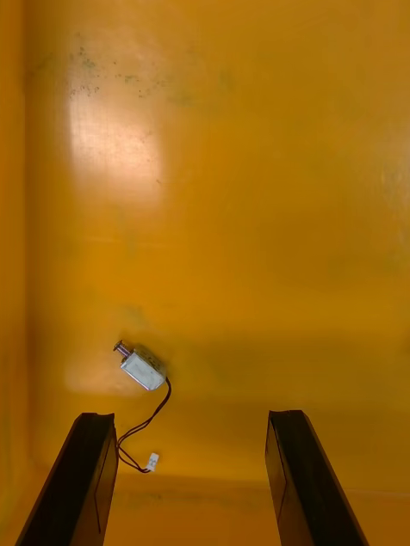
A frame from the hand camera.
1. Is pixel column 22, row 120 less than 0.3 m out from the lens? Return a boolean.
true
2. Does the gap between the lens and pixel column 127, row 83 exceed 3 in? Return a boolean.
true
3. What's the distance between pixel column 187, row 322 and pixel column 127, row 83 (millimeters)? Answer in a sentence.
In the real scene, pixel column 187, row 322 and pixel column 127, row 83 are separated by 111 mm, point to point.
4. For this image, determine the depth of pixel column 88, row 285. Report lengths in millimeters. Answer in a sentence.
Seen from the camera, pixel column 88, row 285 lies at a depth of 161 mm.
